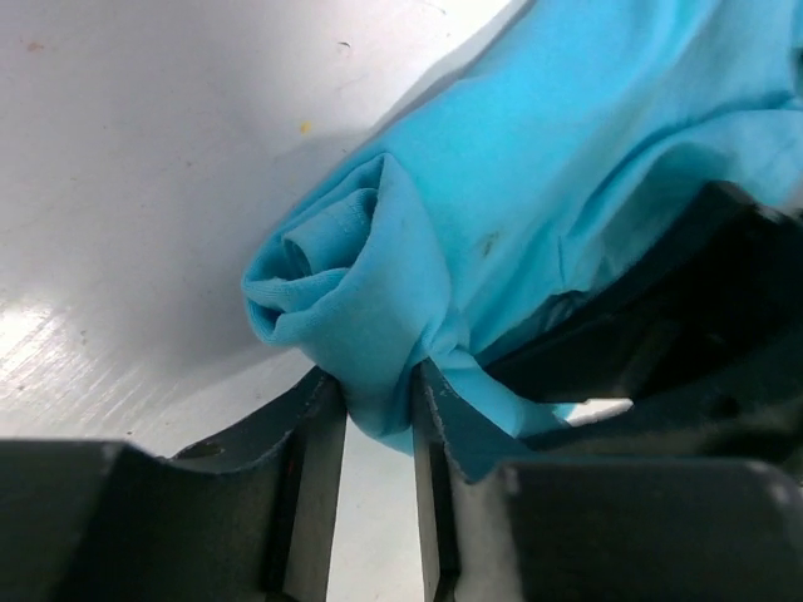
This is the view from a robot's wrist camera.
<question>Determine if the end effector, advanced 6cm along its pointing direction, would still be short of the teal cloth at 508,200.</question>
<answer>No</answer>
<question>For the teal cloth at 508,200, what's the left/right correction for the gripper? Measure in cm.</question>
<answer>4.1cm right</answer>
